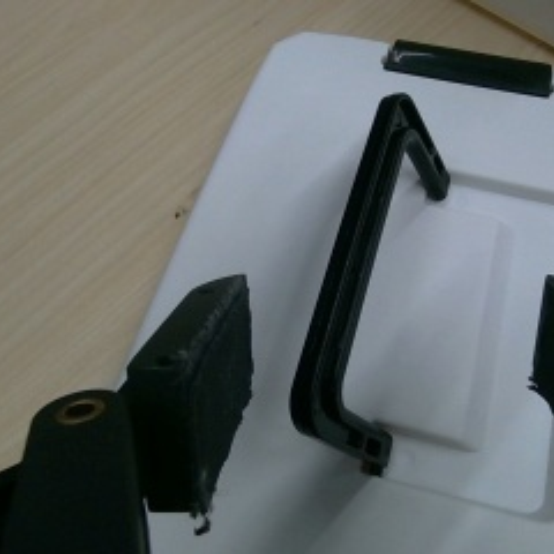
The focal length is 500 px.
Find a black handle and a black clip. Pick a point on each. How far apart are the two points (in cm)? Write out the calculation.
Black handle: pixel (354, 301), depth: about 13.0 cm
Black clip: pixel (467, 68), depth: about 20.6 cm
Offset in the image plane: about 10.4 cm
Depth offset = 20.6 - 13.0 = 7.6 cm
Total distance = sqrt(offset in the image plane^2 + depth offset^2) = sqrt(10.4^2 + 7.6^2) = 12.9 cm
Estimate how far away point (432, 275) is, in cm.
17.4
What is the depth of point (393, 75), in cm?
21.1
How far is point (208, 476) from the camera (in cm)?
7.5
